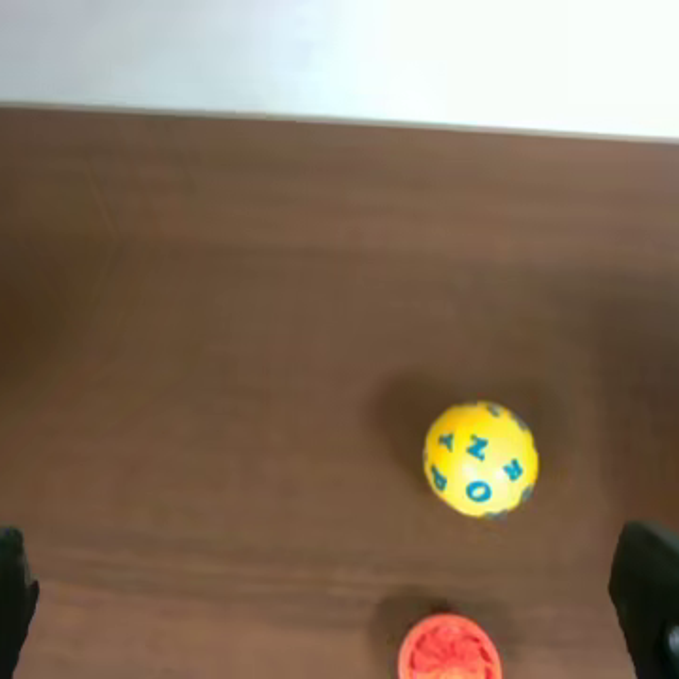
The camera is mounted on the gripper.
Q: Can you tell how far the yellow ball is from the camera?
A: about 33.1 cm
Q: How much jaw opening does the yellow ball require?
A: about 6.1 cm
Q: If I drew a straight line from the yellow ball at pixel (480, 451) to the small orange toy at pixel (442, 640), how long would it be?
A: about 10.1 cm
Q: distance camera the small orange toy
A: about 32.0 cm
